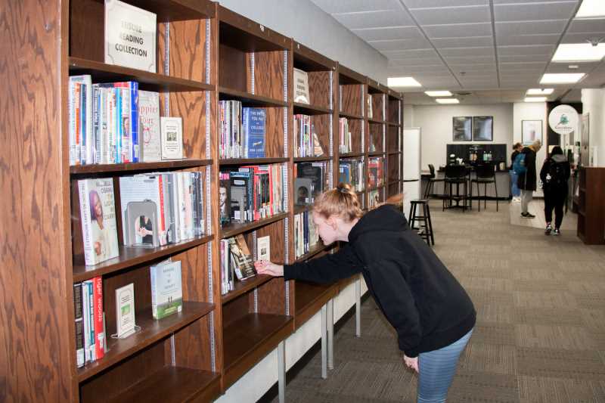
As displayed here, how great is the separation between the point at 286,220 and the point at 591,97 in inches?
446

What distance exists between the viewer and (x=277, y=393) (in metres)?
3.98

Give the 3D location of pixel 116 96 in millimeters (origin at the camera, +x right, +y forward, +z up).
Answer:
(-619, 2020, 349)

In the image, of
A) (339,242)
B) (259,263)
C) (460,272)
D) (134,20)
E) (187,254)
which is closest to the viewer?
(134,20)

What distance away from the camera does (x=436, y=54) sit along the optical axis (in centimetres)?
738

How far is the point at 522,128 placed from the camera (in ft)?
57.7

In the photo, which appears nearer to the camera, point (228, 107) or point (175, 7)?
point (175, 7)

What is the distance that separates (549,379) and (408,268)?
93.7 inches

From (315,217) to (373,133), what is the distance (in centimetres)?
357

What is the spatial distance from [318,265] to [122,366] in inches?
42.5

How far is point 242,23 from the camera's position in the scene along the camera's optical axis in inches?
111

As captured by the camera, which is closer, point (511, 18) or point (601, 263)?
point (511, 18)

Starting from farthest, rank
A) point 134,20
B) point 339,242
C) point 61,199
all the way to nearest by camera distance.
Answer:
point 339,242 → point 134,20 → point 61,199

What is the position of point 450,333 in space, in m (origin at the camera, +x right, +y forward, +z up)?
(0.60, 2.47, -0.54)

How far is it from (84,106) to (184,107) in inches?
29.2

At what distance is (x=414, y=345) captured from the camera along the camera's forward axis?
7.83 feet

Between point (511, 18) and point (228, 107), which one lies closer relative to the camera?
point (228, 107)

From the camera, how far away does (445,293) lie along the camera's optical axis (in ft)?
8.10

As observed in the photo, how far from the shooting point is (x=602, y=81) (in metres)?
10.8

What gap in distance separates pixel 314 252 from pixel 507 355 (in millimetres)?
1810

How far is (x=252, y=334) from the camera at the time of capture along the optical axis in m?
3.25

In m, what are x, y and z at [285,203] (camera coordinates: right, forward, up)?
(-0.10, 3.54, -0.01)

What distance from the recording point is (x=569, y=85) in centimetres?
1124
